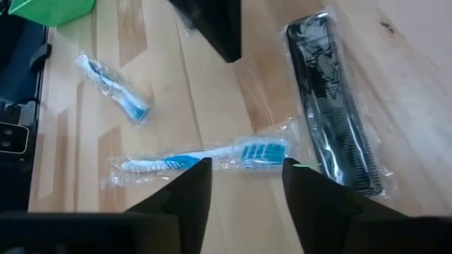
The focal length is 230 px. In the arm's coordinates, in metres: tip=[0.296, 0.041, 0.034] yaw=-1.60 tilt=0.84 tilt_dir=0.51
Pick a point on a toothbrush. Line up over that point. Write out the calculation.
Toothbrush: pixel (259, 152)
Going straight down, the gripper lands at: (278, 177)
Gap right in the picture ≈ -0.009 m
Gap up in the picture ≈ 0.016 m
Picture right, in the arm's axes = (cos(yaw), sin(yaw)) = (cos(-1.60), sin(-1.60)) = (-0.029, -1.000)
Picture up, in the arm's axes = (-sin(yaw), cos(yaw)) = (1.000, -0.029)
Move = gap right · picture right + gap up · picture up = -0.009 · (-0.029, -1.000) + 0.016 · (1.000, -0.029) = (0.016, 0.009) m
Target = tip + move = (0.296, 0.041) + (0.016, 0.009) = (0.312, 0.050) m
Distance to move = √(0.016² + 0.009²) = 0.018 m
Lined up to begin with (within 0.02 m)? 0.018 < 0.02, so yes
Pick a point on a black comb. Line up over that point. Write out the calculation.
Black comb: pixel (344, 155)
Going straight down, the gripper lands at: (278, 177)
Gap right in the picture ≈ 0.040 m
Gap up in the picture ≈ 0.010 m
Picture right, in the arm's axes = (cos(yaw), sin(yaw)) = (cos(-1.60), sin(-1.60)) = (-0.029, -1.000)
Picture up, in the arm's axes = (-sin(yaw), cos(yaw)) = (1.000, -0.029)
Move = gap right · picture right + gap up · picture up = 0.040 · (-0.029, -1.000) + 0.010 · (1.000, -0.029) = (0.009, -0.040) m
Target = tip + move = (0.296, 0.041) + (0.009, -0.040) = (0.305, 0.001) m
Distance to move = √(0.009² + (-0.040)²) = 0.041 m
Lined up to begin with (within 0.02 m)? 0.041 ≥ 0.02, so no
